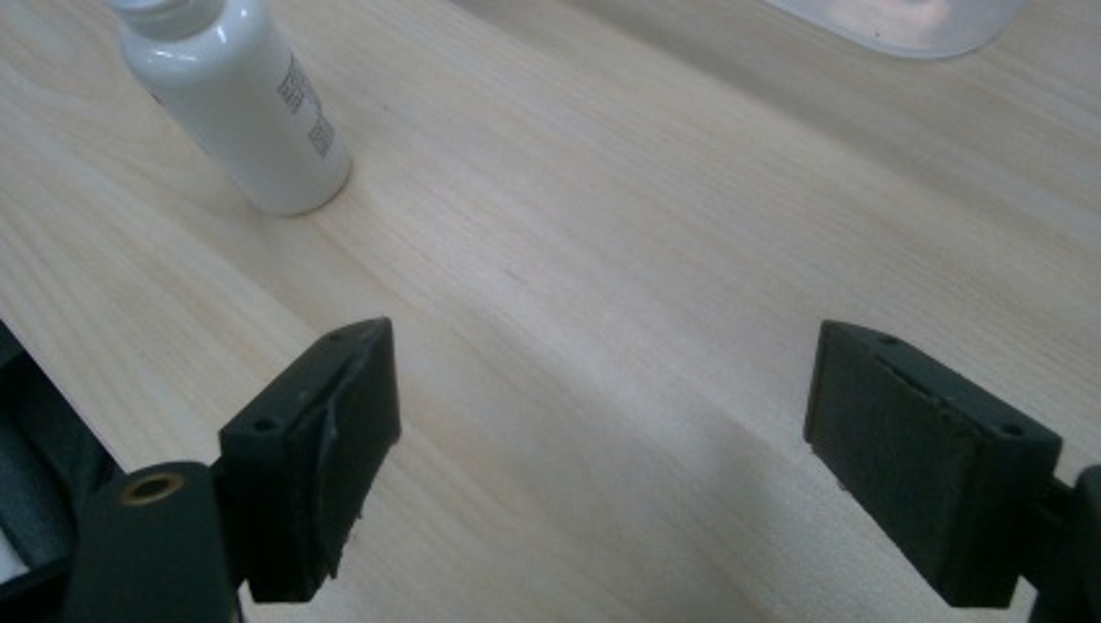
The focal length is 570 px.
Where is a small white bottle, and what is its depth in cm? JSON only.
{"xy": [211, 61], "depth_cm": 11.1}
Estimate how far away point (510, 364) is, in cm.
13.4
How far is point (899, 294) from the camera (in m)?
0.137
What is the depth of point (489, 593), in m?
0.113
